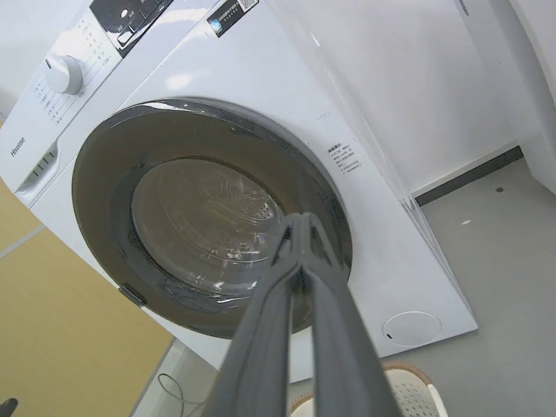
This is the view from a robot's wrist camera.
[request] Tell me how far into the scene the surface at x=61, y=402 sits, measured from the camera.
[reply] 93.0 cm.
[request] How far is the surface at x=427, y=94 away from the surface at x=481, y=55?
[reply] 21.1 cm.
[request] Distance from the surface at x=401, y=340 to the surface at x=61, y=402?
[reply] 107.3 cm.
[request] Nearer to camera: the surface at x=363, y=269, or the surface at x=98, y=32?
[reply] The surface at x=98, y=32.
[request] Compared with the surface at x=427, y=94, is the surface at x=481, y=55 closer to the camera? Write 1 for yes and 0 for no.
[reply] 1
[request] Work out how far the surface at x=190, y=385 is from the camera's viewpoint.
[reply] 107.9 cm.
